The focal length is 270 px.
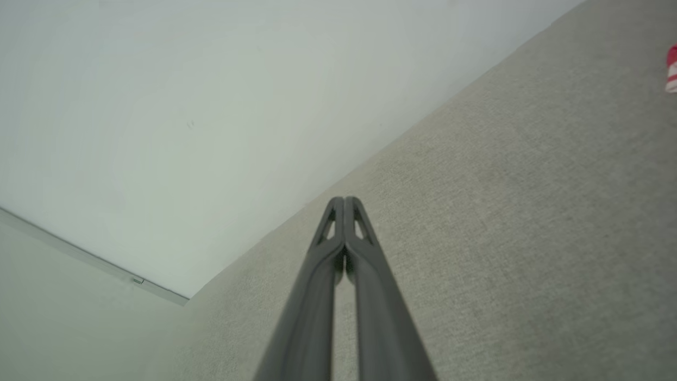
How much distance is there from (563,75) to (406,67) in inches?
12.28

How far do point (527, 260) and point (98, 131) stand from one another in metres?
0.824

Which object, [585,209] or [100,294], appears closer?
[585,209]

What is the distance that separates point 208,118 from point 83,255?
28.40 inches

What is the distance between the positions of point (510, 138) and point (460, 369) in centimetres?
19.3

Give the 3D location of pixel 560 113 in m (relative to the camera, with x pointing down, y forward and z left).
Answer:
(-0.064, 0.215, -0.185)

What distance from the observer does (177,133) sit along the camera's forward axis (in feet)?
1.968

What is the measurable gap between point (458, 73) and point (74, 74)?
0.787 m

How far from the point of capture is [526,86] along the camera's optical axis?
0.884 ft

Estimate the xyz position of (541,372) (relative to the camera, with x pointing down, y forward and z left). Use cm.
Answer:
(9.2, 12.7, -10.2)

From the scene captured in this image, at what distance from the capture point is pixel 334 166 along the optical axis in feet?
2.103

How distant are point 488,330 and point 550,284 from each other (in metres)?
0.044

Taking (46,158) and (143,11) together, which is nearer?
(143,11)

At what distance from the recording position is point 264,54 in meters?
0.503

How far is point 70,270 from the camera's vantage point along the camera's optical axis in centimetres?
80.3

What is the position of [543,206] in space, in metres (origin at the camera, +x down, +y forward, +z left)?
(0.011, 0.177, -0.139)

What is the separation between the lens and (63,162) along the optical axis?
650 millimetres

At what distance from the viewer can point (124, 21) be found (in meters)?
0.476

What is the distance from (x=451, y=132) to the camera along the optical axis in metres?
0.308

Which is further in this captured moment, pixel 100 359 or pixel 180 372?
pixel 100 359

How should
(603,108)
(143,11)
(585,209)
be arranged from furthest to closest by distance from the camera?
(143,11), (603,108), (585,209)

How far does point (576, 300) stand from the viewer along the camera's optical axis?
135 millimetres

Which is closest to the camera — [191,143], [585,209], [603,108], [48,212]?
[585,209]
